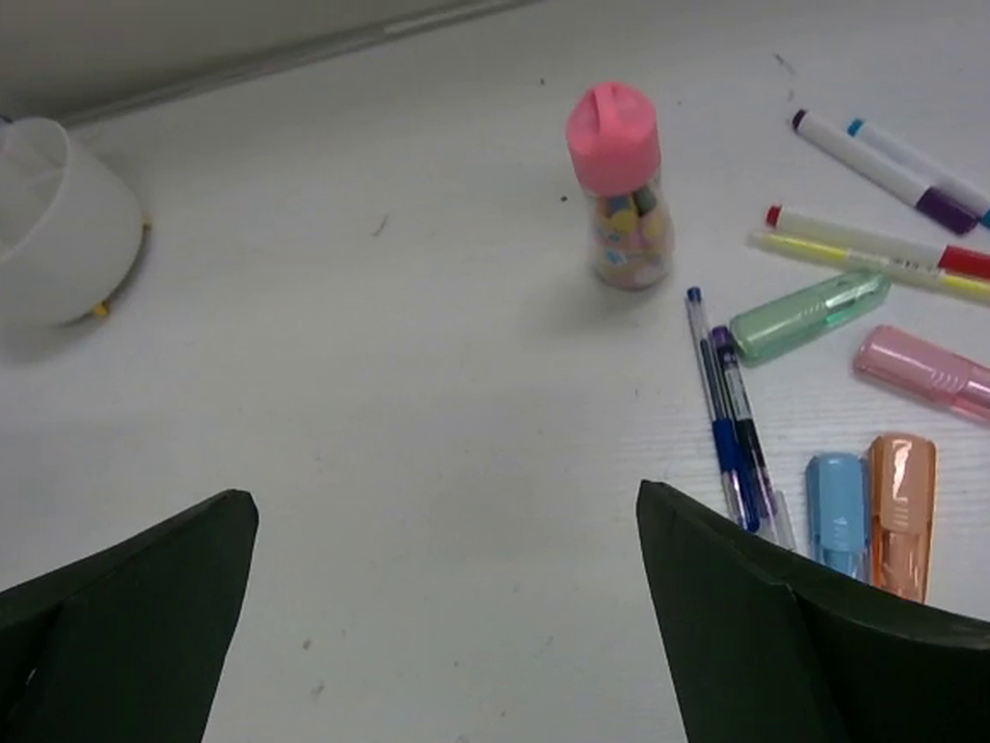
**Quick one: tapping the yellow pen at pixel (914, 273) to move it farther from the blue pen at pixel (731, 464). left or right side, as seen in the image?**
left

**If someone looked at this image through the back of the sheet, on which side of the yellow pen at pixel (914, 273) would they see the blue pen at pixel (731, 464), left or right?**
right

